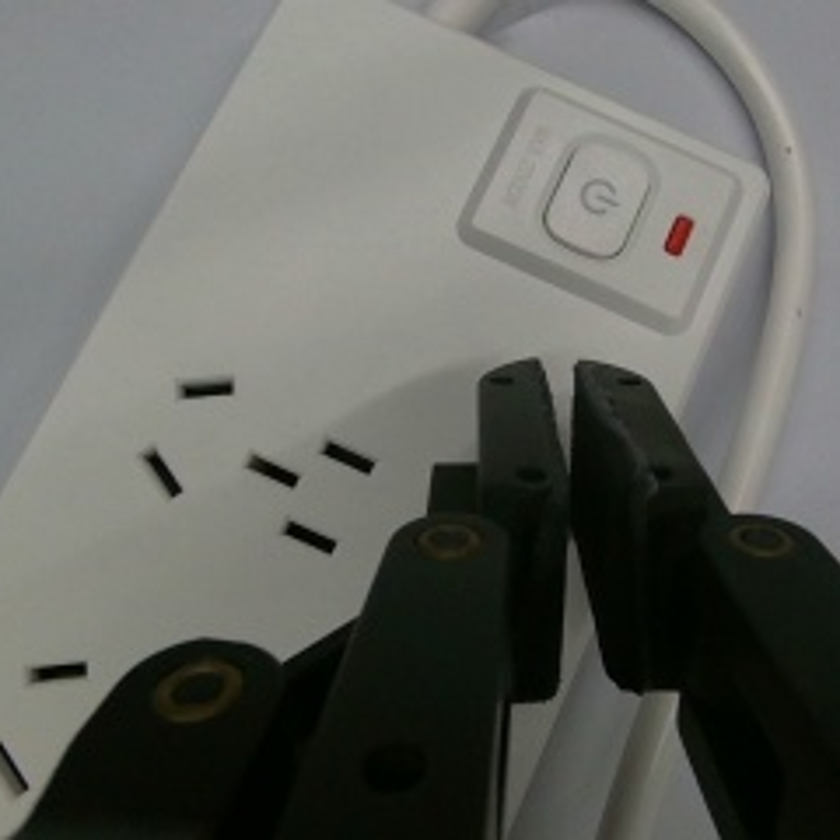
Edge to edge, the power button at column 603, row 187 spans 1.3 cm.
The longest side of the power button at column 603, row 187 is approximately 1.8 cm.
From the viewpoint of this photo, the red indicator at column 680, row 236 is 11.6 cm away.
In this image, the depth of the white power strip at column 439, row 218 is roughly 11.6 cm.
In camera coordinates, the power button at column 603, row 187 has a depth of 11.6 cm.
